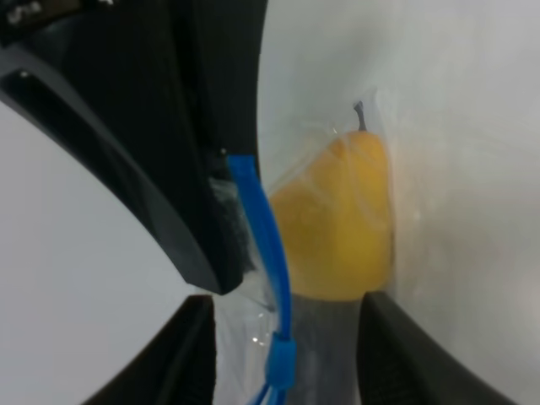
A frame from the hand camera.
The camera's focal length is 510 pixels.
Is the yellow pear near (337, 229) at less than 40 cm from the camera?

Yes.

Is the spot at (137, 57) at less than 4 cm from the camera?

No.

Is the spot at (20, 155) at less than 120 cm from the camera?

Yes.

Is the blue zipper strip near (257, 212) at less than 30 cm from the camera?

Yes.

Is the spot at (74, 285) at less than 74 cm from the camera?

Yes.

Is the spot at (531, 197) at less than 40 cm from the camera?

Yes.

